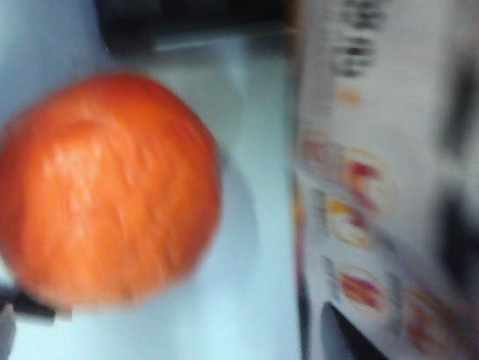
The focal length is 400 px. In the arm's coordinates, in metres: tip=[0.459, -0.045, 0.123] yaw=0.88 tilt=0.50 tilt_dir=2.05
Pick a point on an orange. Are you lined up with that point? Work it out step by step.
Orange: at (102, 191)
Going straight down, the gripper lands at: (154, 273)
Error right in the picture ≈ -0.015 m
Error up in the picture ≈ 0.025 m
Picture right, in the arm's axes = (cos(yaw), sin(yaw)) = (cos(0.88), sin(0.88)) = (0.637, 0.771)
Picture up, in the arm's axes = (-sin(yaw), cos(yaw)) = (-0.771, 0.637)
Move = error right · picture right + error up · picture up = -0.015 · (0.637, 0.771) + 0.025 · (-0.771, 0.637) = (-0.029, 0.004) m
Target = tip + move = (0.459, -0.045) + (-0.029, 0.004) = (0.430, -0.041) m
Distance to move = √((-0.029)² + 0.004²) = 0.029 m
Lined up (within 0.02 m)? 0.029 ≥ 0.02, so no
